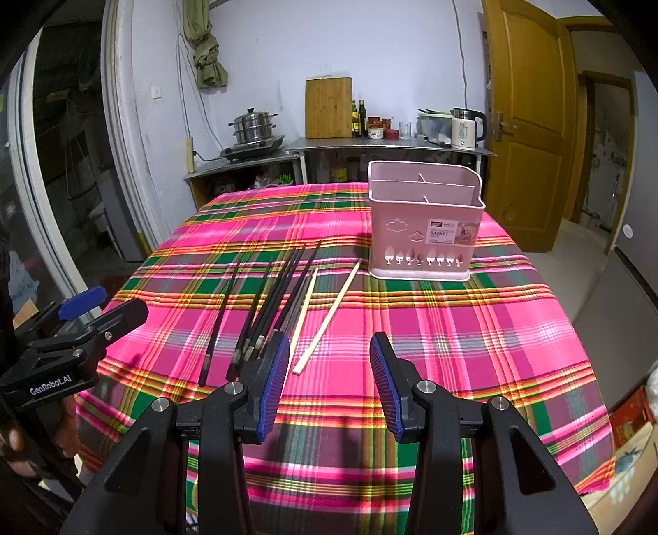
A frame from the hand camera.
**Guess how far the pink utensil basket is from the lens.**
Around 30.2 cm

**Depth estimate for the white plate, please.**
I'd need a view that shows the white plate, and this one doesn't.

